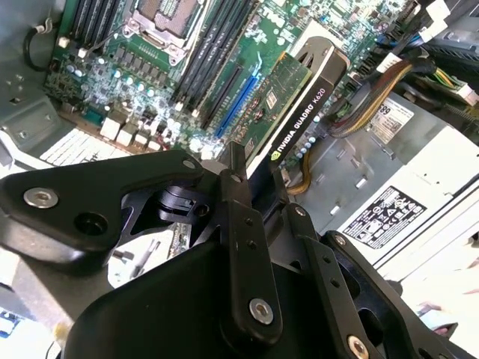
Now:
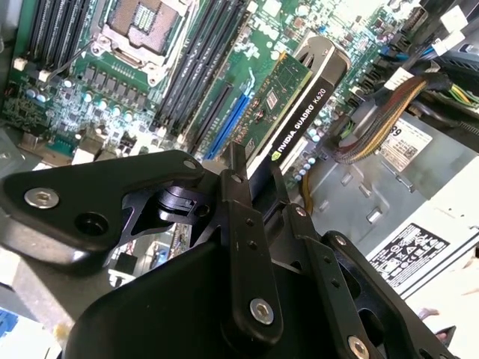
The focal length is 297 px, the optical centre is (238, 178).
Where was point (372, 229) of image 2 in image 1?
[358, 194]
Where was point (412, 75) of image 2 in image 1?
[400, 60]
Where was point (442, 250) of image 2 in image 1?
[420, 215]
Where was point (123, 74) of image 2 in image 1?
[148, 54]
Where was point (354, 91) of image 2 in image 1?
[352, 76]
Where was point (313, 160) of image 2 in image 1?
[313, 139]
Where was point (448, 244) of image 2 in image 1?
[425, 208]
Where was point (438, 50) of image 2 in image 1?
[424, 37]
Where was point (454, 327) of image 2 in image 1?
[456, 323]
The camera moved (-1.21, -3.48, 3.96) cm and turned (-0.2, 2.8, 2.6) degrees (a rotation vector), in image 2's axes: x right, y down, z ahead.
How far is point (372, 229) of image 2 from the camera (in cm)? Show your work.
Same point in image 1: (358, 194)
Lens distortion: small
Corrected for the turn = (358, 194) rotated by (0.2, -2.8, -2.6) degrees = (342, 188)
Disparity in y = 188 − 229 = -41 px
Pixels from centre = 188 − 178 = 10 px
Depth = (focal length × move down − pixels from centre × move ahead) ÷ disparity = (297 × (-3.48) − 10 × 3.96) ÷ (-41) = (-1033.56 − 39.6) ÷ (-41) = -1073.16 ÷ (-41) = 26.2 cm
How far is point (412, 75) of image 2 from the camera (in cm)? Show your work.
Same point in image 1: (400, 60)
Lens distortion: small
Corrected for the turn = (400, 60) rotated by (0.2, -2.8, -2.6) degrees = (377, 55)
Disparity in x = 377 − 412 = -35 px
Pixels from centre = 377 − 238 = 139 px
Depth = (focal length × move right − pixels from centre × move ahead) ÷ disparity = (297 × (-1.21) − 139 × 3.96) ÷ (-35) = (-359.37 − 550.44) ÷ (-35) = -909.81 ÷ (-35) = 26.0 cm
